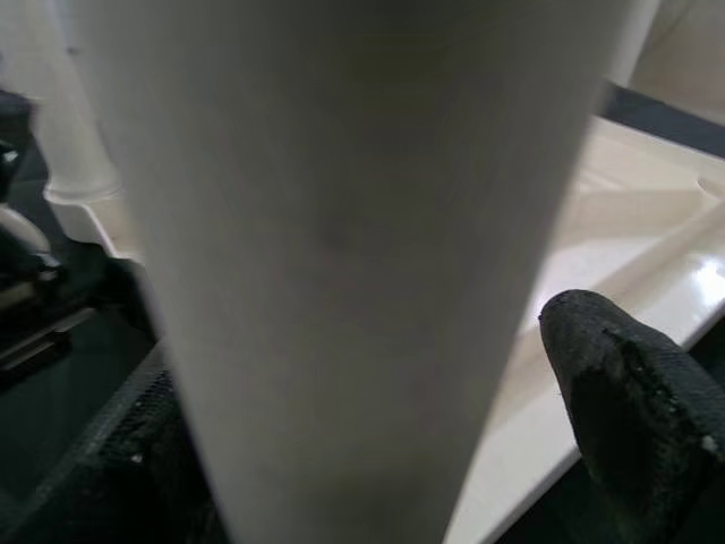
Question: For this image, is the leg at (x=341, y=227) less than 100 mm away from the camera? Write 1 for yes and 0 for no.
Answer: 1

Question: Distance of the spot at (x=167, y=472) from the lens?
Answer: 62 mm

Question: camera to the spot at (x=648, y=375) distance pls
Answer: 66 mm

Question: Estimate the camera's range to the spot at (x=573, y=303).
Answer: 90 mm

Question: does the spot at (x=496, y=128) sit further than 87 mm away from the lens
Write 1 for yes and 0 for no.
Answer: 0

